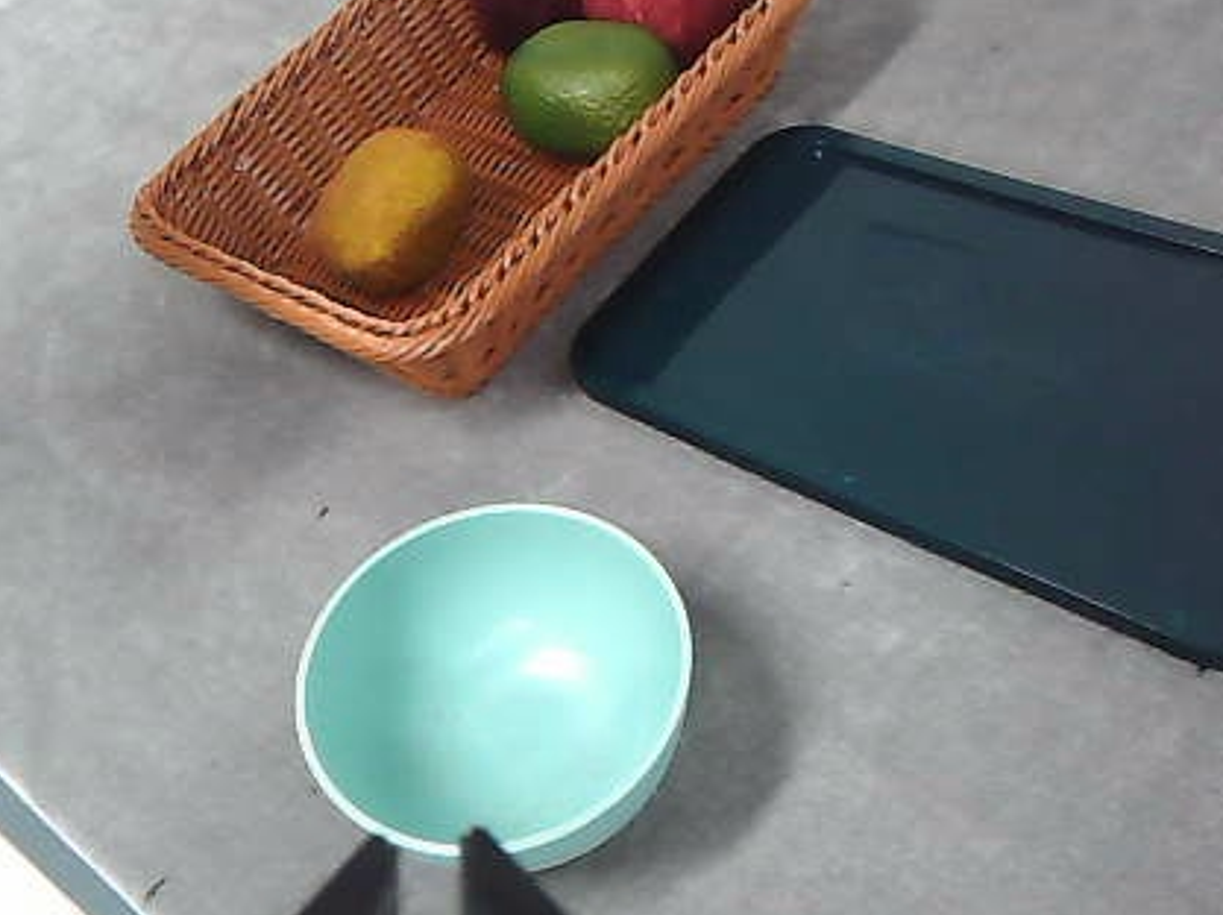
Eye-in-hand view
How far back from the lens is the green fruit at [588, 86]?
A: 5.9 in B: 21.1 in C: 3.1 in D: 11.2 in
B
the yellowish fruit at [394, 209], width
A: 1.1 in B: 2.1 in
B
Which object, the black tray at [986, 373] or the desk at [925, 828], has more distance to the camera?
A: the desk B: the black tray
B
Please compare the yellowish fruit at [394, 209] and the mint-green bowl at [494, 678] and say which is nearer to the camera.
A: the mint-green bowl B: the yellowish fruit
A
